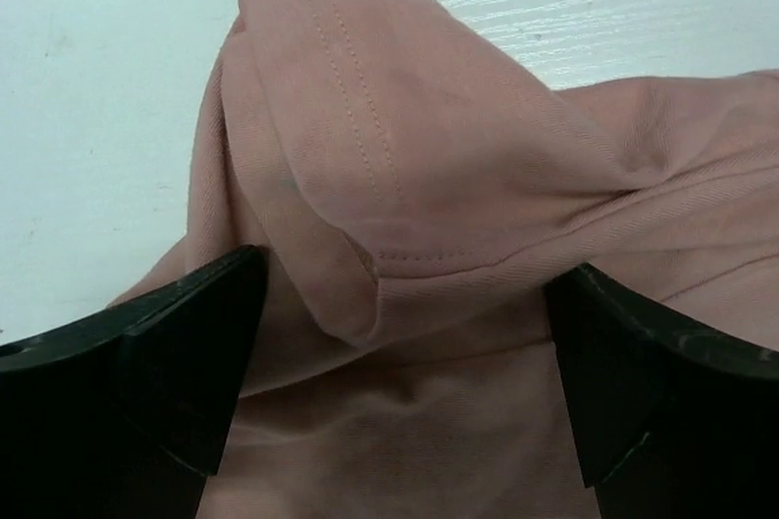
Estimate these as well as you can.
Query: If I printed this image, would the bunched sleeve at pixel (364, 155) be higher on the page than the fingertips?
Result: Yes.
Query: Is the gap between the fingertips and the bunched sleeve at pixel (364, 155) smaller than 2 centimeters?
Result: No.
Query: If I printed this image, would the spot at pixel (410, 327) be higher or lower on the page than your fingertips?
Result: Lower.
